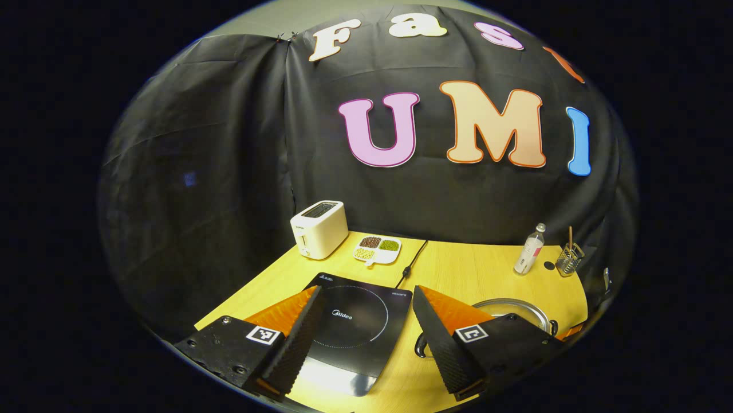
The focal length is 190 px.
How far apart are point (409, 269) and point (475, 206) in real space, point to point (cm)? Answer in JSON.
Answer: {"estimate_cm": 33.0}
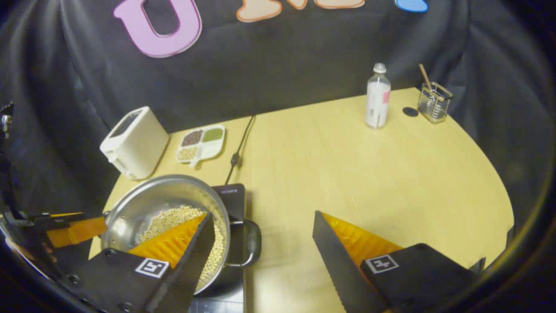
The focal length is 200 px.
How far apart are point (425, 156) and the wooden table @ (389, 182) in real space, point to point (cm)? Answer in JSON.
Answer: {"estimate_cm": 14.1}
